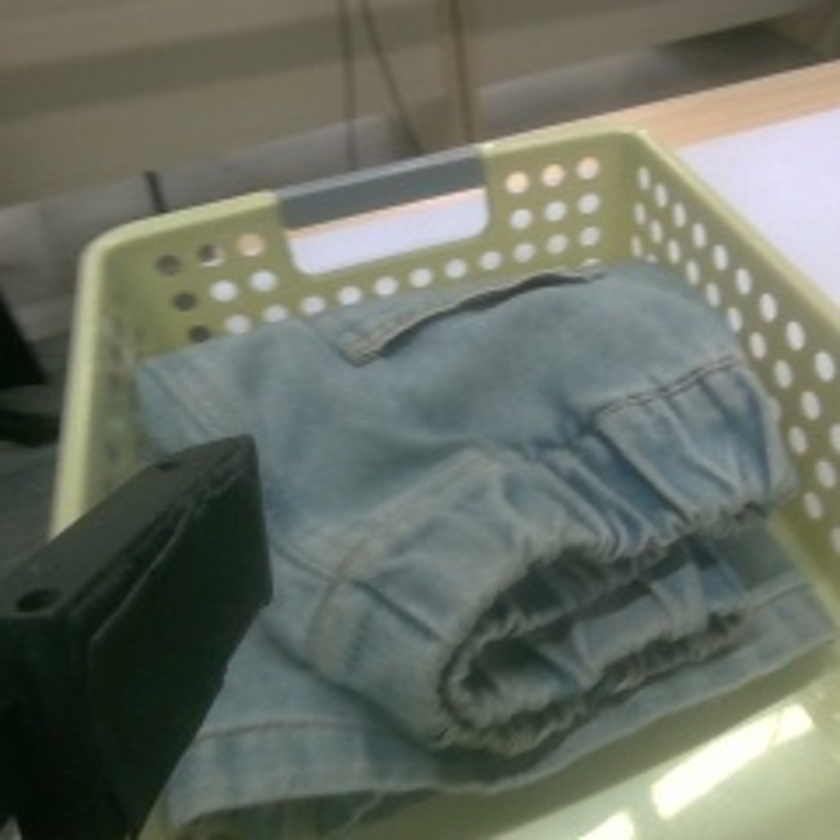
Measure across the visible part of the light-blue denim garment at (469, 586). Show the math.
Real span ≈ 15.2 cm
Opposite edges: (399, 295), (516, 781)
Apparent span = √((516 − 399)² + (781 − 295)²) = 500 px
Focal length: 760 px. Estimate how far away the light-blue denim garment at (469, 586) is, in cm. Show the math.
Distance from the camera = focal length × real span / apparent span = 760 × 15.2 / 500 = 23.1 cm
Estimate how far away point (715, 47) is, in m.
1.972
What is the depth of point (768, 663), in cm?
20.7
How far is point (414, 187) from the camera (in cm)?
28.6
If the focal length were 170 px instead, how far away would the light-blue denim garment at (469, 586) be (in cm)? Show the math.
Distance from the camera = focal length × real span / apparent span = 170 × 15.2 / 500 = 5.2 cm
